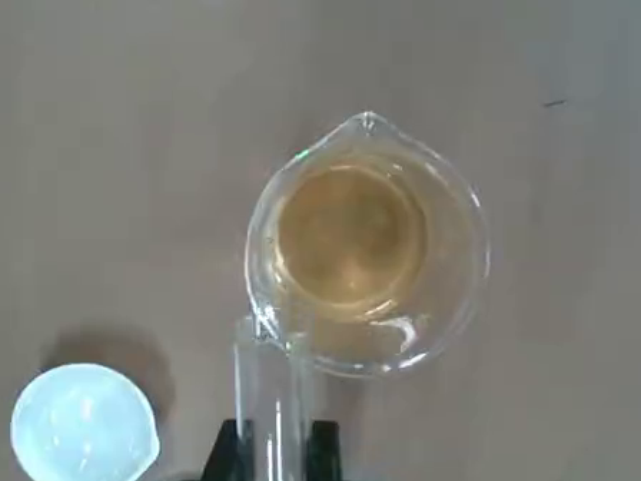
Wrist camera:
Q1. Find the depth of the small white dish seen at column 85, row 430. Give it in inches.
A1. The small white dish seen at column 85, row 430 sits about 10.0 in away.

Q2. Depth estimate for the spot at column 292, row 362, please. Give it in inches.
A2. About 7.0 in.

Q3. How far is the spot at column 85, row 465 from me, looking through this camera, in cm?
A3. 25.5 cm, roughly.

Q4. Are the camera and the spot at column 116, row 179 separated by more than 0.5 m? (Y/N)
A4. N

